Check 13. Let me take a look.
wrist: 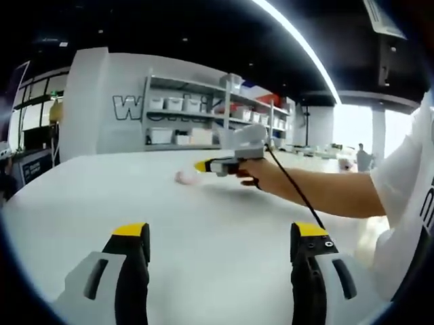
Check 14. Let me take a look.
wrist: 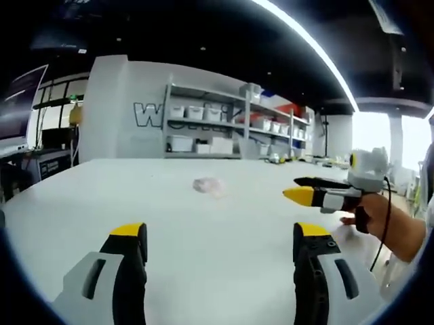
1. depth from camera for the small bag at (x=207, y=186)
I'd estimate 1.4ft.
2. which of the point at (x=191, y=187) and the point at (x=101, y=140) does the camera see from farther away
Probably the point at (x=101, y=140).
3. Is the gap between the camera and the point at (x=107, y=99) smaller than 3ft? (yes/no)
No
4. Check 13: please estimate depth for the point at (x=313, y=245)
Its depth is about 0.2ft.
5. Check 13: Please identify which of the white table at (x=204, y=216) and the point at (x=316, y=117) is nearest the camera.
Should be the white table at (x=204, y=216).
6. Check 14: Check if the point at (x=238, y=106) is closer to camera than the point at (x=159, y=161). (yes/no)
No
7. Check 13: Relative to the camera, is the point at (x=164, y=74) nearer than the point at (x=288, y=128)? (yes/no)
Yes
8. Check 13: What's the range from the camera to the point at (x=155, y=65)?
It's 7.6ft away.
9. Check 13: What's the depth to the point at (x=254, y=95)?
14.1ft or so.
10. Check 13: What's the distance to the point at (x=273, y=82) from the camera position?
The camera is 13.1ft from the point at (x=273, y=82).
